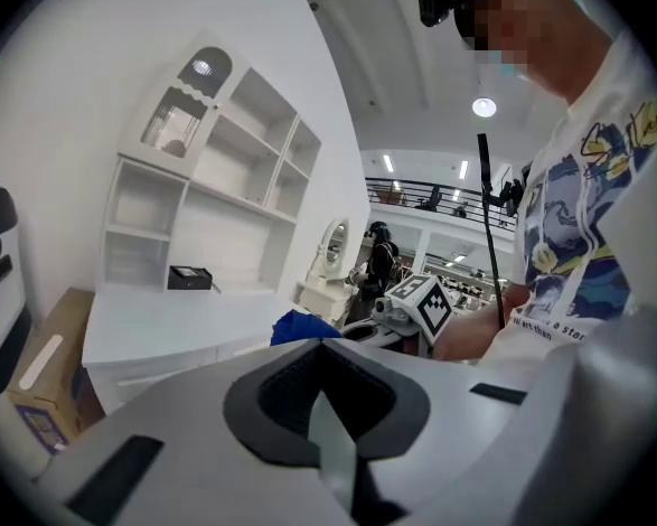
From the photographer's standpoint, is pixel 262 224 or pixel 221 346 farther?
pixel 262 224

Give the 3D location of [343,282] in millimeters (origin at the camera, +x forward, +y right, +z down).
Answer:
(2249, 195, 263)

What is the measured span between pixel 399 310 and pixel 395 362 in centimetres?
15.0

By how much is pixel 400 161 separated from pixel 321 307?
168.69 inches

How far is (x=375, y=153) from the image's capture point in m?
3.852

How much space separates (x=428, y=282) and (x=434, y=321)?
50 millimetres

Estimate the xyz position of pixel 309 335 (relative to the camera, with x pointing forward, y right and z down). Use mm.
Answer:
(175, -20, 78)

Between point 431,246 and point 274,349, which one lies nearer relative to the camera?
point 274,349

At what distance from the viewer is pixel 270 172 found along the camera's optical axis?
0.813m

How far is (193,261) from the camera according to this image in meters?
0.799

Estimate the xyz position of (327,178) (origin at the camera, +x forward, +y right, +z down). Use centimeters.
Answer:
(150.9, -0.7, -81.0)

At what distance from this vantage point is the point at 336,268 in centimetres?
216.1

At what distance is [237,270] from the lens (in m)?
1.071

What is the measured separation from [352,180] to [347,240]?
75.0cm

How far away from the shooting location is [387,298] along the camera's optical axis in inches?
9.61

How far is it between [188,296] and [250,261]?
528mm

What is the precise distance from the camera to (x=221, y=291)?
0.815 meters

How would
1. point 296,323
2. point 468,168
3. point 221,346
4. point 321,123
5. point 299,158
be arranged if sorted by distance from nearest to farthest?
1. point 296,323
2. point 221,346
3. point 299,158
4. point 321,123
5. point 468,168

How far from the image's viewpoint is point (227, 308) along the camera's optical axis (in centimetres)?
72.6

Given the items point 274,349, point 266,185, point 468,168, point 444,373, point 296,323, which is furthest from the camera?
point 468,168

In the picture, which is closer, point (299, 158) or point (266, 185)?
point (266, 185)

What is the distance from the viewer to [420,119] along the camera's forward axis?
3.005 metres

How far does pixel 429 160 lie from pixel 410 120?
1.108 metres
